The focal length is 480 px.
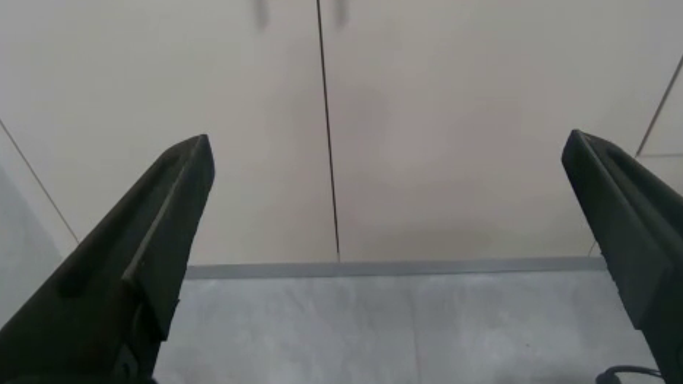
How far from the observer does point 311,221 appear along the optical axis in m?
0.66

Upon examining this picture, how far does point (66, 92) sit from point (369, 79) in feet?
1.10

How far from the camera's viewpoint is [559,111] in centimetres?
53.5

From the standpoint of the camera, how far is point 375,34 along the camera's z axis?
470 mm

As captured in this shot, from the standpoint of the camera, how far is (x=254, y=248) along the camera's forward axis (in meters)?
0.70

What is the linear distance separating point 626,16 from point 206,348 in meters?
0.71

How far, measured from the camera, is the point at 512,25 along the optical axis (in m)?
0.46

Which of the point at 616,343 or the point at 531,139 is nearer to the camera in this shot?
the point at 531,139

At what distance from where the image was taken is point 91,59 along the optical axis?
1.595 feet

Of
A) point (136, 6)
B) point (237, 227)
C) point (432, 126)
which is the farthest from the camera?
point (237, 227)

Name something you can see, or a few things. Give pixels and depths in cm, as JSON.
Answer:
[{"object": "cupboard doors", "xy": [476, 48], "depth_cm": 48.0}]

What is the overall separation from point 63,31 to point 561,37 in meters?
0.51

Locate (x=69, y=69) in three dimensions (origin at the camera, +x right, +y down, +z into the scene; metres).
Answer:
(-0.291, -0.131, 0.494)

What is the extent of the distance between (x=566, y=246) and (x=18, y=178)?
2.518 feet

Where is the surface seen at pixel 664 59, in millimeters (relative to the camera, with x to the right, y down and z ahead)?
(354, -145, 488)

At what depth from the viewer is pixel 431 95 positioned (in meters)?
0.52

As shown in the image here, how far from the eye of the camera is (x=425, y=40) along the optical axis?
1.554 ft

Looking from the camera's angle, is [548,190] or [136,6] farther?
[548,190]
